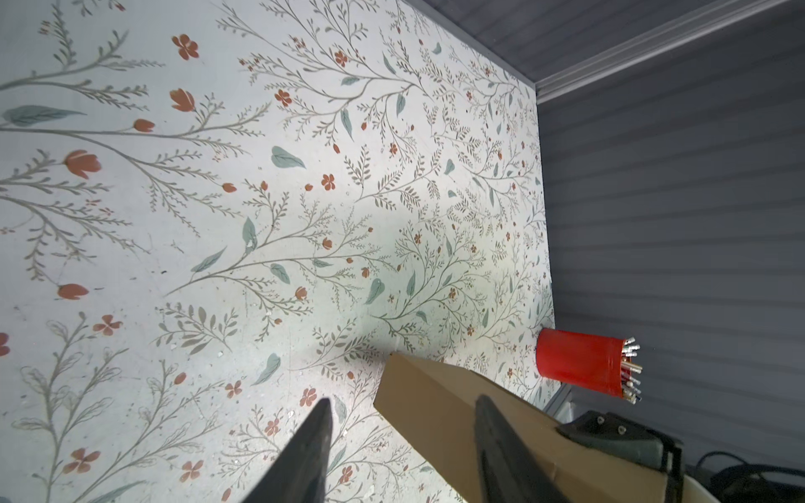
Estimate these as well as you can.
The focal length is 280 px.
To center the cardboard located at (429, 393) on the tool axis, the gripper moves 2.4 cm to the right and 11.5 cm down.
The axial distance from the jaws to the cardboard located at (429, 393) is 9.8 cm.
